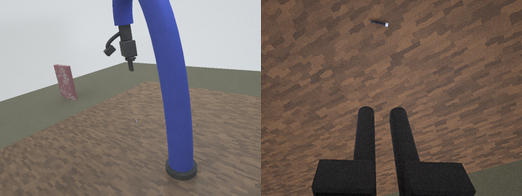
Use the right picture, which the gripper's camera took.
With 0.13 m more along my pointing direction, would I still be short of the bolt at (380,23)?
yes

